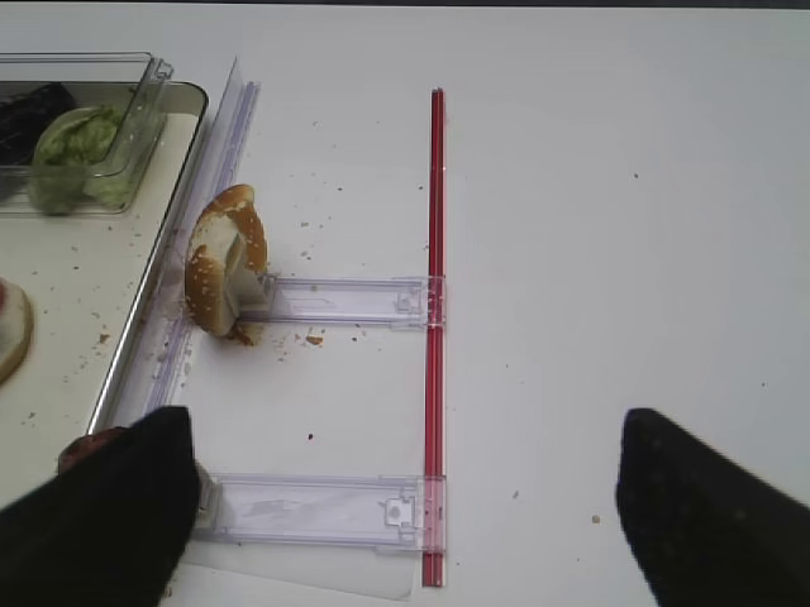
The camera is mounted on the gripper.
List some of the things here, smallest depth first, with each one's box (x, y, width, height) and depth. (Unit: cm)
red strip: [423, 89, 21, 498], 31.4 cm
clear plastic holder: [194, 474, 252, 80], 33.0 cm
round bread slice: [185, 185, 83, 151], 33.8 cm
round bread slice: [0, 278, 33, 106], 39.1 cm
clear plastic holder: [240, 274, 204, 55], 41.2 cm
metal tray: [0, 82, 208, 423], 42.1 cm
green lettuce: [29, 106, 100, 108], 47.6 cm
clear plastic container: [0, 53, 172, 162], 47.6 cm

